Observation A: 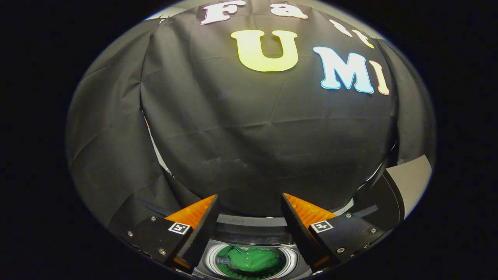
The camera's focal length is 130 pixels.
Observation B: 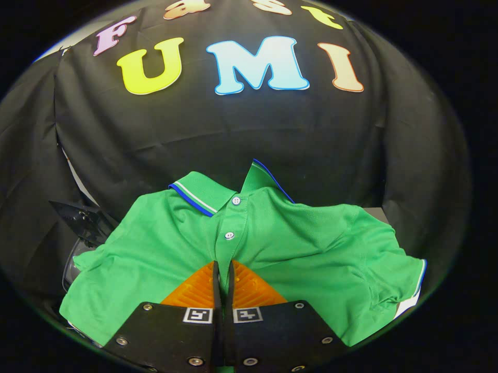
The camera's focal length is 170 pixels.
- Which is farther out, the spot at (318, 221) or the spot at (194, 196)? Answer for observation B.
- The spot at (194, 196) is the farther one.
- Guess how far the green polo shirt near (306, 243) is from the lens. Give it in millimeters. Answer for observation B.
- The camera is 170 mm from the green polo shirt near (306, 243).
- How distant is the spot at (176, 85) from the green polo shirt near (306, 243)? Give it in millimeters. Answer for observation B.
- About 748 mm, straight-line.
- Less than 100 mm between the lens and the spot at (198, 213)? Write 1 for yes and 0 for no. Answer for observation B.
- 0
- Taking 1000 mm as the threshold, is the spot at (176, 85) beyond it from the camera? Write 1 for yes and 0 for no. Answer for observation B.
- 0
